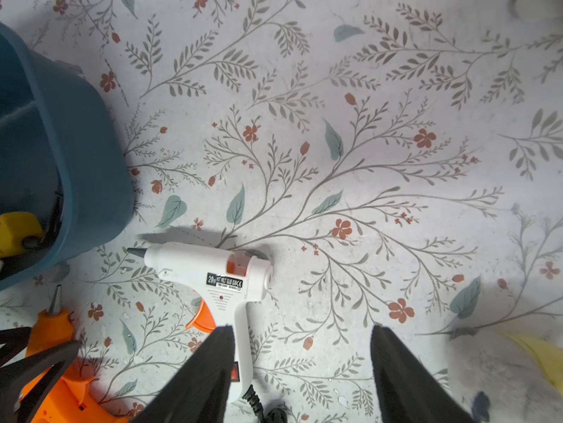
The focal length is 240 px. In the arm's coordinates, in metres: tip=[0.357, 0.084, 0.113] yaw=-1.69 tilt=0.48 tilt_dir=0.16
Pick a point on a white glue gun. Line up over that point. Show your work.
White glue gun: at (228, 284)
Spot straight below the gripper: (320, 272)
Error right in the picture ≈ -0.070 m
Error up in the picture ≈ -0.005 m
Picture right, in the arm's axes = (cos(yaw), sin(yaw)) = (cos(-1.69), sin(-1.69)) = (-0.119, -0.993)
Picture up, in the arm's axes = (-sin(yaw), cos(yaw)) = (0.993, -0.119)
Move = error right · picture right + error up · picture up = -0.070 · (-0.119, -0.993) + (-0.005) · (0.993, -0.119) = (0.003, 0.070) m
Goal = tip + move = (0.357, 0.084) + (0.003, 0.070) = (0.360, 0.154) m
Distance to move = √(0.003² + 0.070²) = 0.070 m
Lined up to begin with (within 0.02 m)? 0.070 ≥ 0.02, so no
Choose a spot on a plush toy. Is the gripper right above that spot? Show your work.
Plush toy: at (516, 379)
Spot straight below the gripper: (320, 272)
Error right in the picture ≈ 0.114 m
Error up in the picture ≈ -0.039 m
Picture right, in the arm's axes = (cos(yaw), sin(yaw)) = (cos(-1.69), sin(-1.69)) = (-0.119, -0.993)
Picture up, in the arm's axes = (-sin(yaw), cos(yaw)) = (0.993, -0.119)
Move = error right · picture right + error up · picture up = 0.114 · (-0.119, -0.993) + (-0.039) · (0.993, -0.119) = (-0.052, -0.109) m
Goal = tip + move = (0.357, 0.084) + (-0.052, -0.109) = (0.305, -0.025) m
Distance to move = √((-0.052)² + (-0.109)²) = 0.121 m
Lined up (within 0.02 m)? 0.121 ≥ 0.02, so no
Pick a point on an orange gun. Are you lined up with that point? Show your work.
Orange gun: at (68, 406)
Spot straight below the gripper: (320, 272)
Error right in the picture ≈ -0.234 m
Error up in the picture ≈ -0.126 m
Picture right, in the arm's axes = (cos(yaw), sin(yaw)) = (cos(-1.69), sin(-1.69)) = (-0.119, -0.993)
Picture up, in the arm's axes = (-sin(yaw), cos(yaw)) = (0.993, -0.119)
Move = error right · picture right + error up · picture up = -0.234 · (-0.119, -0.993) + (-0.126) · (0.993, -0.119) = (-0.097, 0.247) m
Goal = tip + move = (0.357, 0.084) + (-0.097, 0.247) = (0.260, 0.331) m
Distance to move = √((-0.097)² + 0.247²) = 0.265 m
Lined up (within 0.02 m)? 0.265 ≥ 0.02, so no
